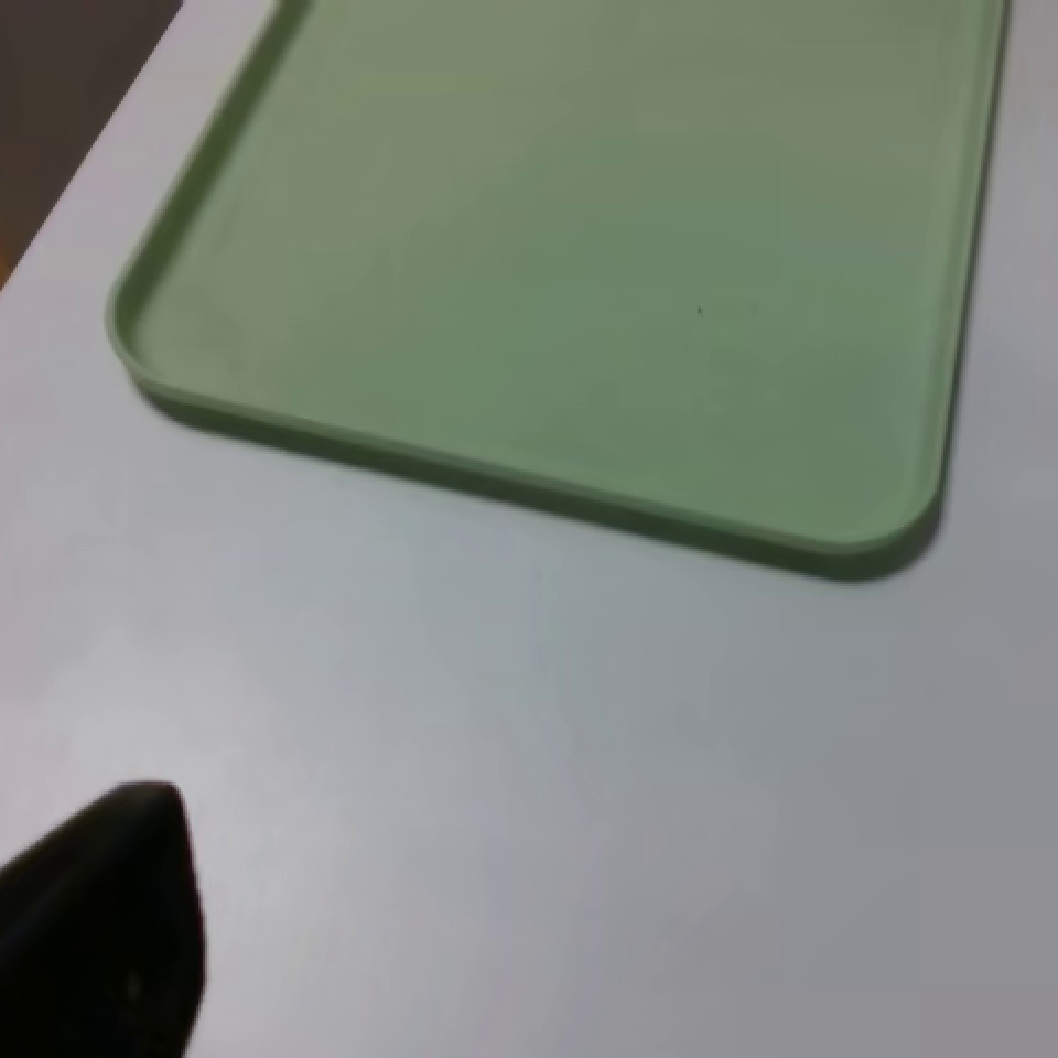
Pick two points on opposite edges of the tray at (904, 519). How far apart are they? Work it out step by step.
Real span ≈ 26.7 cm
Edges: (179, 184), (967, 294)
Span in pixels = sqrt((967 - 179)^2 + (294 - 184)^2) = 796 px
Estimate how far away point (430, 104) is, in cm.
48.6
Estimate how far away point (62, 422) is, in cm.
40.7
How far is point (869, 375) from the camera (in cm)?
43.8
